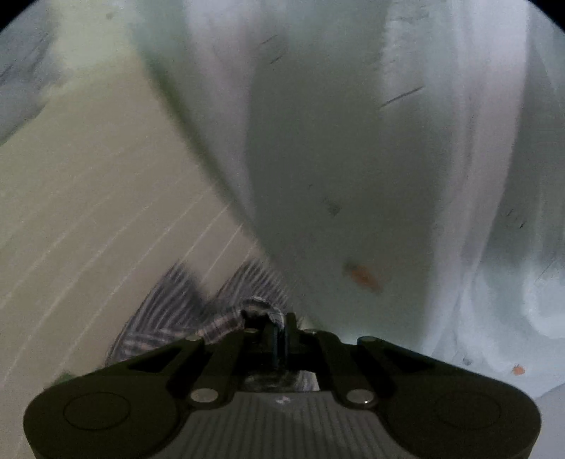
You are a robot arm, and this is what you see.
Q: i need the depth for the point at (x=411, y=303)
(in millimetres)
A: Maybe 328 millimetres.
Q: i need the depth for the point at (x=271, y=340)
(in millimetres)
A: Maybe 101 millimetres.
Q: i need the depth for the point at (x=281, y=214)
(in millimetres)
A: Maybe 376 millimetres.
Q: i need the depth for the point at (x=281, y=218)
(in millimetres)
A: Maybe 382 millimetres.
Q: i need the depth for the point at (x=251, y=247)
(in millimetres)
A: Maybe 430 millimetres.
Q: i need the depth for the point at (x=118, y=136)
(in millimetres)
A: Maybe 253 millimetres.
